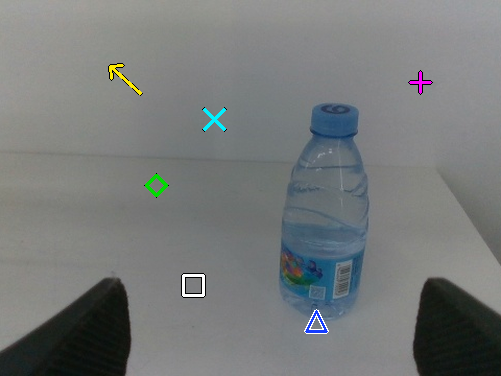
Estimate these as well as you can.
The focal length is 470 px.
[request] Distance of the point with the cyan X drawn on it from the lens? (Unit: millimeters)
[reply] 630mm
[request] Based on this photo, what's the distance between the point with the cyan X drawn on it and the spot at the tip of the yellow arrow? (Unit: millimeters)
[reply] 148mm
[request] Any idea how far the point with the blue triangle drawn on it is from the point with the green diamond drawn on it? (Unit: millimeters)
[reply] 292mm
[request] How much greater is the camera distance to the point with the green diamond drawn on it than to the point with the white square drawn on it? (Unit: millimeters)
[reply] 170mm
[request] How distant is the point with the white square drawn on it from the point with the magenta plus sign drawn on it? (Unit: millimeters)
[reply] 378mm
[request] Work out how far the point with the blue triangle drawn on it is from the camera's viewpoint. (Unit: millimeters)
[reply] 383mm
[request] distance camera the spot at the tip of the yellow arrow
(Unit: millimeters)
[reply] 604mm
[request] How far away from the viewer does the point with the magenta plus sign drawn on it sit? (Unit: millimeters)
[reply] 589mm
